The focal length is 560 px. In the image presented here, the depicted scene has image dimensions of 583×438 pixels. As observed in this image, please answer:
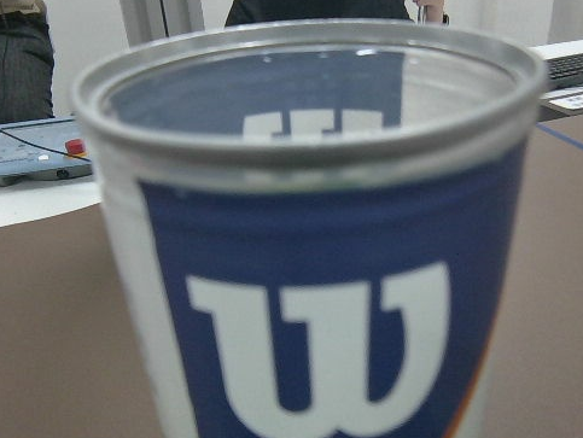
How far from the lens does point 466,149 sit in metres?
0.111

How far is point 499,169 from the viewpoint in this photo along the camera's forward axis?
155 millimetres

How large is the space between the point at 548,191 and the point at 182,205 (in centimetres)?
47.1

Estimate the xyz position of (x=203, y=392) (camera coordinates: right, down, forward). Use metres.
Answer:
(-0.020, 0.040, 0.128)

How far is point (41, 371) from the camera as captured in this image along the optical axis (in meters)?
0.344

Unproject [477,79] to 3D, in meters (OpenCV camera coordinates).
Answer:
(0.066, -0.050, 0.198)

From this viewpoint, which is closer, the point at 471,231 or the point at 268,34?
the point at 471,231

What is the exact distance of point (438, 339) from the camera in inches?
4.97

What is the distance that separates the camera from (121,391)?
323 millimetres

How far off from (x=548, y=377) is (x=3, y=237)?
44.4 centimetres

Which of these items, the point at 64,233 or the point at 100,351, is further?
the point at 64,233

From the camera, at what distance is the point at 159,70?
160 mm

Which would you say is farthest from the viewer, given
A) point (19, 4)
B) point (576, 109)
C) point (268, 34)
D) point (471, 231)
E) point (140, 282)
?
point (19, 4)

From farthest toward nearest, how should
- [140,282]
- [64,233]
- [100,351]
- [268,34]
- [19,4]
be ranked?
1. [19,4]
2. [64,233]
3. [100,351]
4. [268,34]
5. [140,282]

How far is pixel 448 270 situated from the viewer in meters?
0.141

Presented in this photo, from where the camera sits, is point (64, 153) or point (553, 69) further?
point (553, 69)

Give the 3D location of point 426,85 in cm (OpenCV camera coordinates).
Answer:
(4.3, -4.2, 17.6)

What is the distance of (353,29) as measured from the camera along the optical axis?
0.610 feet

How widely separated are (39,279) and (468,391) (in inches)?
15.00

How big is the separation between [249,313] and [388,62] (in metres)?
0.103

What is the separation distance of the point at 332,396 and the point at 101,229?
1.349 ft

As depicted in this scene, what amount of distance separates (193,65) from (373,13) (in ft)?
4.237

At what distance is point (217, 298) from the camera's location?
0.105 metres
